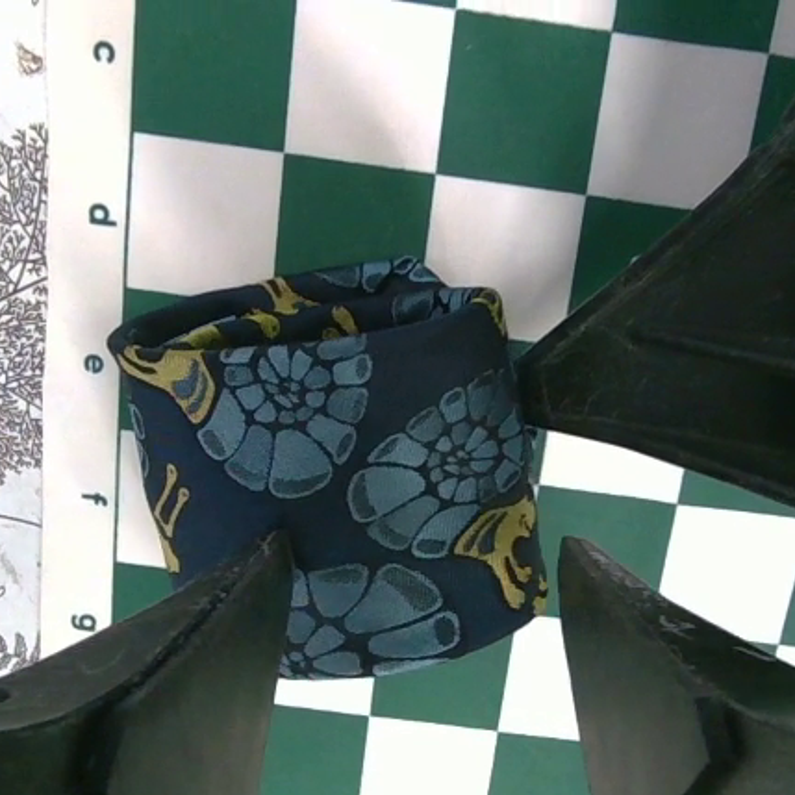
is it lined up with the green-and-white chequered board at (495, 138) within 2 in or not yes
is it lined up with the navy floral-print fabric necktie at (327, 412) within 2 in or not yes
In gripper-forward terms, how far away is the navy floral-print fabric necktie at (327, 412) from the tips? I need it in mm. About 9 mm.
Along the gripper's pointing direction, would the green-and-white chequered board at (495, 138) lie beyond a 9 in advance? no
